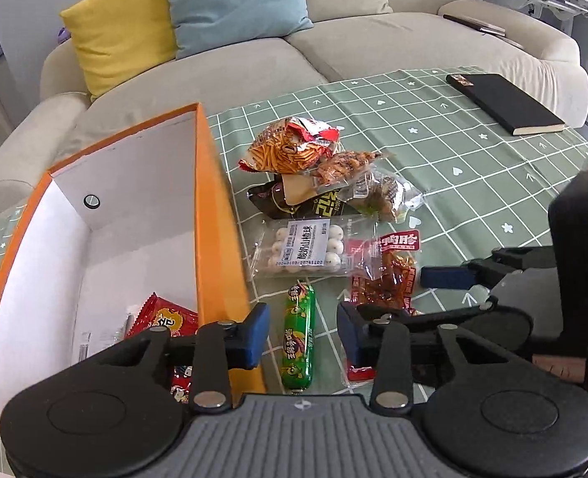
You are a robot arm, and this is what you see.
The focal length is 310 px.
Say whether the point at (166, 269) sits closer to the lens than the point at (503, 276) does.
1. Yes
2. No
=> 2
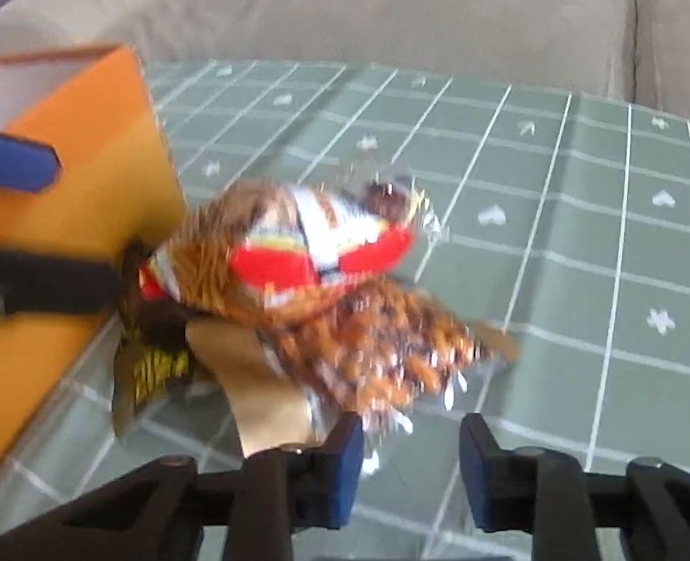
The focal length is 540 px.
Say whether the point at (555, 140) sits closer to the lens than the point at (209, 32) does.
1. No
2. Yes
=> 2
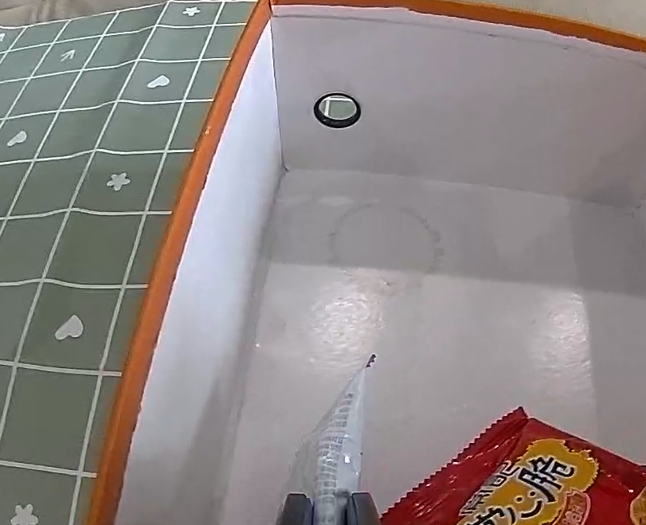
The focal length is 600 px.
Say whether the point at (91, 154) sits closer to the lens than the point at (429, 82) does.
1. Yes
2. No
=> 2
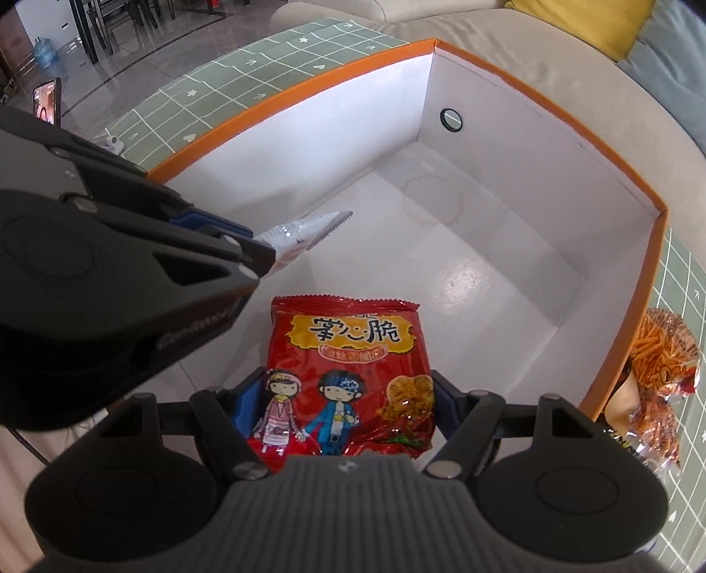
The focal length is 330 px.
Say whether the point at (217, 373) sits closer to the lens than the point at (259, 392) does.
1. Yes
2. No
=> 2
